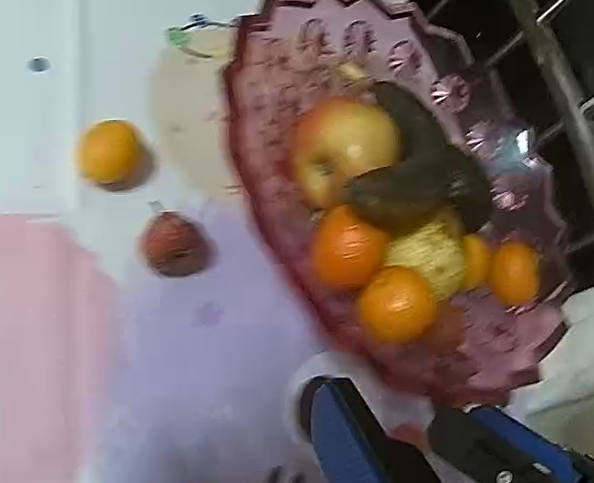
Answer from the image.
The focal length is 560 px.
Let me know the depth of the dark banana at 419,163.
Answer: 293mm
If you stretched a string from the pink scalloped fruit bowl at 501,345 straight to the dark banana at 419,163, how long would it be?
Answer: 125mm
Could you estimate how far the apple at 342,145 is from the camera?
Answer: 298mm
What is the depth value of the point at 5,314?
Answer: 235mm
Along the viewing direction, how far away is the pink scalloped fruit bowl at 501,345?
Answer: 328mm
